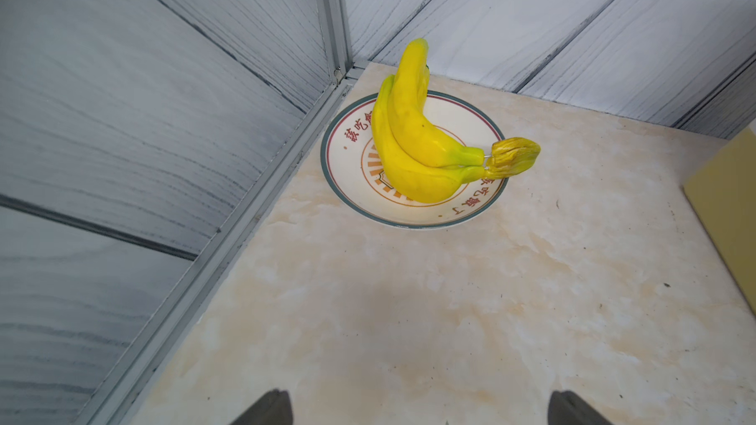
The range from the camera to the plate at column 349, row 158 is thirty centimetres.
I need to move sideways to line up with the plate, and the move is six centimetres left.
